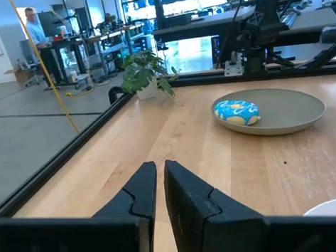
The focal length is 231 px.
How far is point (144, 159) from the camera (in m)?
0.406
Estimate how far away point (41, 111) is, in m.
3.444
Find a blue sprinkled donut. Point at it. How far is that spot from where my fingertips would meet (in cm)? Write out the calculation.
Where the fingertips would meet: pixel (157, 166), depth ≈ 11.0 cm
Blue sprinkled donut: pixel (236, 112), depth ≈ 42.7 cm
Forward = object depth − fingertip depth = 42.7 − 11.0 = 31.7 cm
Right of the fingertips ≈ 17.6 cm
Down from the fingertips ≈ -4.5 cm
Straight-line distance = √(forward² + right² + down²) = √(31.7² + 17.6² + (-4.5)²) = 36.5 cm
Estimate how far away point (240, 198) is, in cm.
28.7
